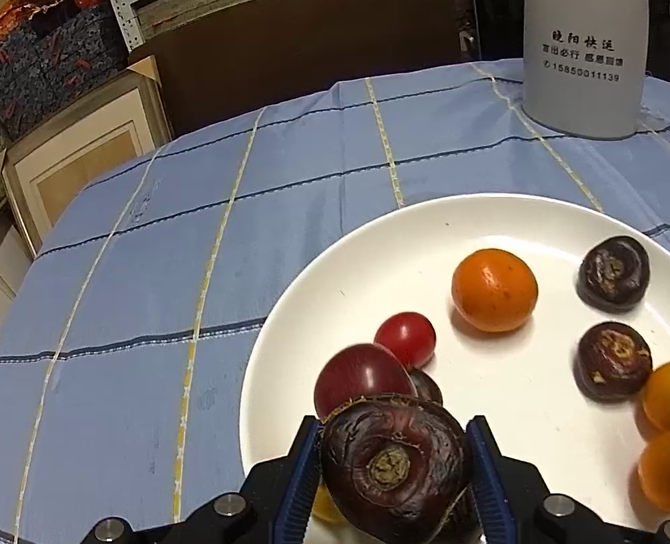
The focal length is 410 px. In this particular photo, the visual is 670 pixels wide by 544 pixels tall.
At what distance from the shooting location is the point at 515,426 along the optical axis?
0.556 ft

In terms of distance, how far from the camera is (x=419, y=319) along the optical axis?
7.72 inches

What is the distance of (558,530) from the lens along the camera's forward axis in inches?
2.27

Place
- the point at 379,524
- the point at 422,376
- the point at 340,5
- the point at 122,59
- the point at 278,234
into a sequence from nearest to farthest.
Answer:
the point at 379,524 → the point at 422,376 → the point at 278,234 → the point at 340,5 → the point at 122,59

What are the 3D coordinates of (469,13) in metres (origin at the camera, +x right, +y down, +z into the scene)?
(0.339, -0.739, 0.948)

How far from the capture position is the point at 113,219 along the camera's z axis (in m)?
0.45

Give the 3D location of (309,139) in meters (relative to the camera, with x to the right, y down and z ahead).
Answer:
(-0.031, -0.150, 0.452)

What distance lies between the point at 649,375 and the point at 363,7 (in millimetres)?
1091

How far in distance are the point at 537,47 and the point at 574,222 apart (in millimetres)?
235

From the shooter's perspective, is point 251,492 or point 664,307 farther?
point 664,307

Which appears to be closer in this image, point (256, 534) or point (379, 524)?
point (256, 534)

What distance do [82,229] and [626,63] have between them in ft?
2.08

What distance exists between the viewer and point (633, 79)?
0.30m

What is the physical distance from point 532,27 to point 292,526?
17.71 inches

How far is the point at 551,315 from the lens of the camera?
207mm

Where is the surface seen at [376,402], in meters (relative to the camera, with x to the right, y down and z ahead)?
(0.011, 0.035, 0.107)

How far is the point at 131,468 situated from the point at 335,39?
1.08 meters

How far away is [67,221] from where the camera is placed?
1.613 ft

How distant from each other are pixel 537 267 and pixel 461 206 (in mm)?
62

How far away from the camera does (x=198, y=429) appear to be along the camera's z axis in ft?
0.72

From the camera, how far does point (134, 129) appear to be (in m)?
1.02

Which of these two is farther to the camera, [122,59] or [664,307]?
[122,59]

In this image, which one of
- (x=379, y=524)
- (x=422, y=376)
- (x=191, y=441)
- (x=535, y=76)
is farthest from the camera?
(x=535, y=76)
